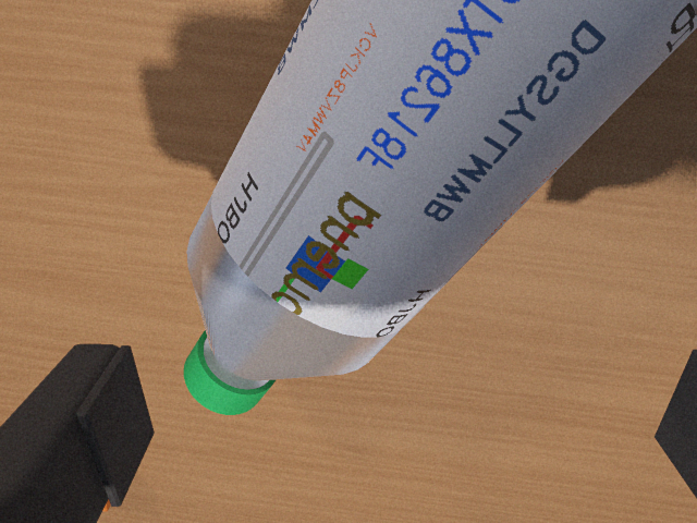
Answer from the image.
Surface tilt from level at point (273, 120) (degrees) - 55 deg
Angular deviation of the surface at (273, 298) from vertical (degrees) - 75 deg
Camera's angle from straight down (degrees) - 34 deg
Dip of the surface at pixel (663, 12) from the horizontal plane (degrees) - 32 deg
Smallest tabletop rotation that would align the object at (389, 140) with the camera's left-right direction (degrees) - 58 deg
